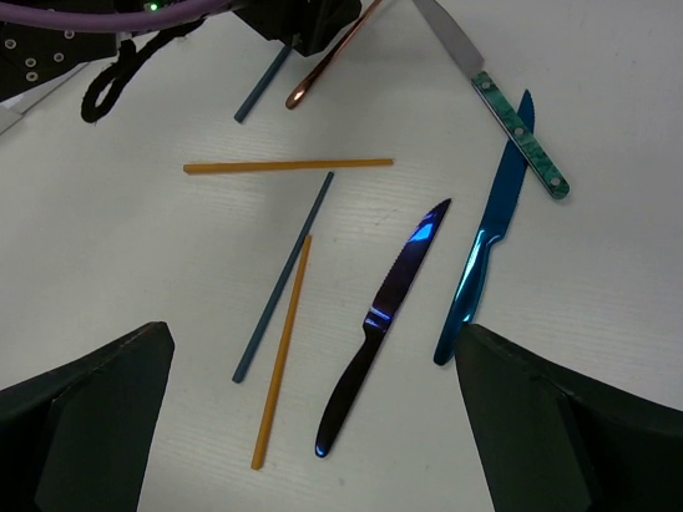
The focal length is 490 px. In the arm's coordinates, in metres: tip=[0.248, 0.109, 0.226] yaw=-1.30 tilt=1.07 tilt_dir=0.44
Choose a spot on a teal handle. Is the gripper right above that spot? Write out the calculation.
Teal handle: at (554, 180)
Spot straight below the gripper: (404, 348)
Offset right in the image: about 0.109 m
Offset up in the image: about 0.113 m
Image right, in the arm's axes = (cos(yaw), sin(yaw)) = (cos(-1.30), sin(-1.30)) = (0.267, -0.964)
Image up, in the arm's axes = (-sin(yaw), cos(yaw)) = (0.964, 0.267)
Move = offset right * image right + offset up * image up = 0.109 * (0.267, -0.964) + 0.113 * (0.964, 0.267) = (0.138, -0.075) m
New position = tip + move = (0.248, 0.109) + (0.138, -0.075) = (0.386, 0.034) m
Distance to move = sqrt(0.138^2 + (-0.075)^2) = 0.157 m
Lined up (within 0.02 m)? 0.157 >= 0.02, so no
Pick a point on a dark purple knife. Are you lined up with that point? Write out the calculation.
Dark purple knife: at (401, 275)
Spot straight below the gripper: (404, 348)
Offset right in the image: about 0.000 m
Offset up in the image: about 0.054 m
Image right, in the arm's axes = (cos(yaw), sin(yaw)) = (cos(-1.30), sin(-1.30)) = (0.267, -0.964)
Image up, in the arm's axes = (-sin(yaw), cos(yaw)) = (0.964, 0.267)
Move = offset right * image right + offset up * image up = 0.000 * (0.267, -0.964) + 0.054 * (0.964, 0.267) = (0.052, 0.014) m
New position = tip + move = (0.248, 0.109) + (0.052, 0.014) = (0.300, 0.123) m
Distance to move = sqrt(0.052^2 + 0.014^2) = 0.054 m
Lined up (within 0.02 m)? 0.054 >= 0.02, so no
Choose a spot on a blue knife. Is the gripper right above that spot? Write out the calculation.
Blue knife: at (506, 186)
Spot straight below the gripper: (404, 348)
Offset right in the image: about 0.079 m
Offset up in the image: about 0.115 m
Image right, in the arm's axes = (cos(yaw), sin(yaw)) = (cos(-1.30), sin(-1.30)) = (0.267, -0.964)
Image up, in the arm's axes = (-sin(yaw), cos(yaw)) = (0.964, 0.267)
Move = offset right * image right + offset up * image up = 0.079 * (0.267, -0.964) + 0.115 * (0.964, 0.267) = (0.132, -0.045) m
New position = tip + move = (0.248, 0.109) + (0.132, -0.045) = (0.380, 0.064) m
Distance to move = sqrt(0.132^2 + (-0.045)^2) = 0.139 m
Lined up (within 0.02 m)? 0.139 >= 0.02, so no
